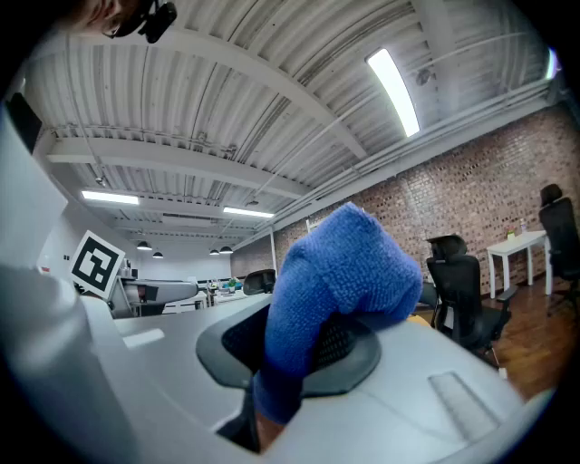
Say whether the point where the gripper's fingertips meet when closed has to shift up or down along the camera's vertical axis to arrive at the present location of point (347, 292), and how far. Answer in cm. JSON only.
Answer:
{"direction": "up", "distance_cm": 2.0}

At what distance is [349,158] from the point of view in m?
2.329

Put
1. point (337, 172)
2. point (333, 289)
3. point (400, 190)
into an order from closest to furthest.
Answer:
1. point (333, 289)
2. point (400, 190)
3. point (337, 172)

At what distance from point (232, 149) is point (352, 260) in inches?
93.08

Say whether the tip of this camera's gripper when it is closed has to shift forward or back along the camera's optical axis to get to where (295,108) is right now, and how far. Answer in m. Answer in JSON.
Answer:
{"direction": "forward", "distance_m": 1.258}

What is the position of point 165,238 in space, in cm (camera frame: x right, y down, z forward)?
(-399.5, 36.2, 344.3)

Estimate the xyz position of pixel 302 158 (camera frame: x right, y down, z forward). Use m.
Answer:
(0.201, -1.239, 2.284)

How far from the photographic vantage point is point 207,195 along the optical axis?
9.621 ft

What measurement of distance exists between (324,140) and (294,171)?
2.952 ft

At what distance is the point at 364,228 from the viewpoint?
6.5 cm

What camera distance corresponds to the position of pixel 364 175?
7.859 ft

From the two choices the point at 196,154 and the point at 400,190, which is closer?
the point at 196,154

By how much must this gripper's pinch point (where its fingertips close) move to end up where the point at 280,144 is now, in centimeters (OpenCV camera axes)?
(-15.5, -134.1, 182.4)

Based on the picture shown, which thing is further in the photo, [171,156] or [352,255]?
[171,156]

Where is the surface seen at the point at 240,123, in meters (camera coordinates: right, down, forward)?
(-0.656, -1.355, 1.473)

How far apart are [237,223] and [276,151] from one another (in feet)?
10.206

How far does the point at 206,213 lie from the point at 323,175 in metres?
3.098

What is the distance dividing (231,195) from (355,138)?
2.853 m

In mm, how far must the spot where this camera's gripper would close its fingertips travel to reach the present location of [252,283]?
1001

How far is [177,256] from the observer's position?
357.8cm

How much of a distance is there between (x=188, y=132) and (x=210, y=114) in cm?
45.3

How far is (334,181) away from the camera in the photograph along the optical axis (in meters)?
2.447

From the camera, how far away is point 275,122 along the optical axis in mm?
1545

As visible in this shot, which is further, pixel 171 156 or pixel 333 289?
pixel 171 156

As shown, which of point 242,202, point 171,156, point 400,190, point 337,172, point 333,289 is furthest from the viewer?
point 242,202

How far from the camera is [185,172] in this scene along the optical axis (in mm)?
1644

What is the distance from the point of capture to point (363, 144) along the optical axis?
197.5 centimetres
